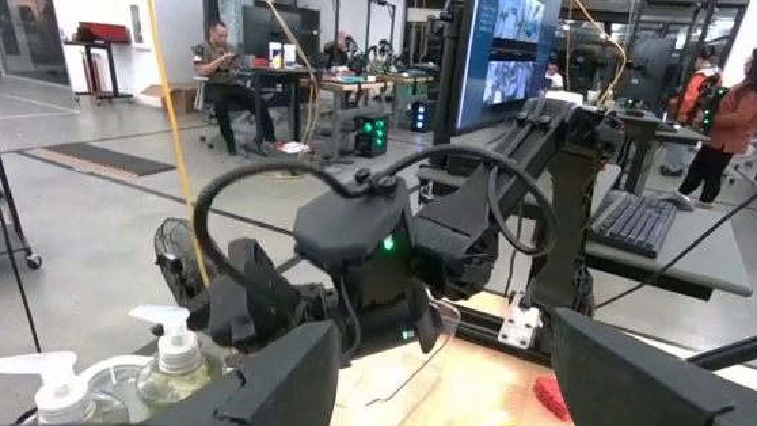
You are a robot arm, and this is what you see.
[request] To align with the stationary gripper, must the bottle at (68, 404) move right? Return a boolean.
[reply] True
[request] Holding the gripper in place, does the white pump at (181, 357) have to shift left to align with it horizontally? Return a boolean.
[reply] False
